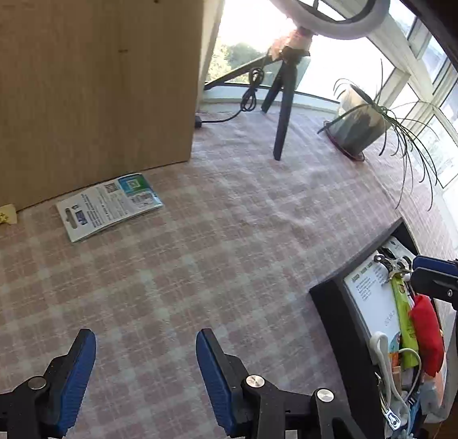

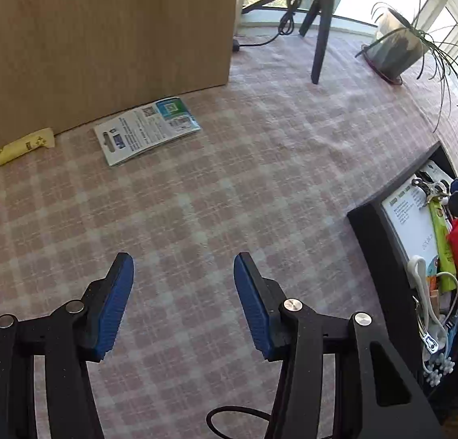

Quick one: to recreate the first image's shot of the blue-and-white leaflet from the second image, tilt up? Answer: Yes
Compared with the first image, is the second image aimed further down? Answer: Yes
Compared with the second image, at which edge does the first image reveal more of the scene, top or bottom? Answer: Top
